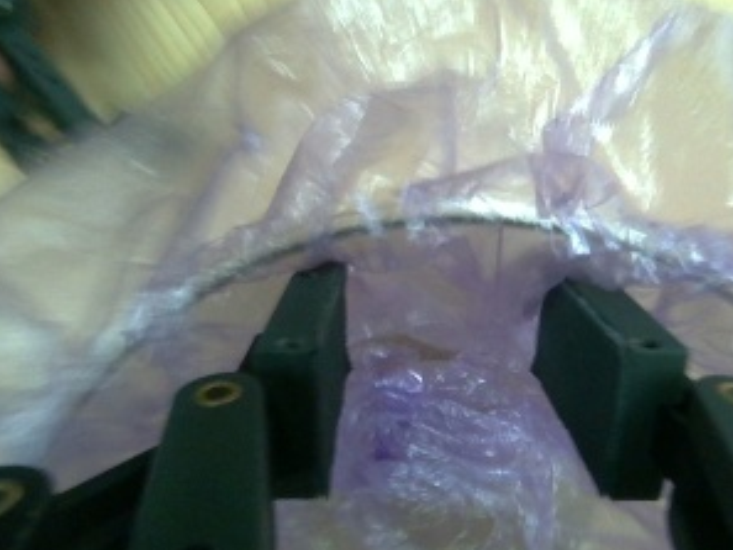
the surface at [23, 114]-to-surface at [141, 25] depth gap: 6.4 cm
the surface at [75, 109] or the surface at [97, 30] farther away: The surface at [97, 30]
est. distance the surface at [146, 11] to the surface at [23, 114]: 9.8 cm
the surface at [97, 13] depth value: 27.2 cm
the surface at [67, 97] distance from viewpoint: 21.3 cm
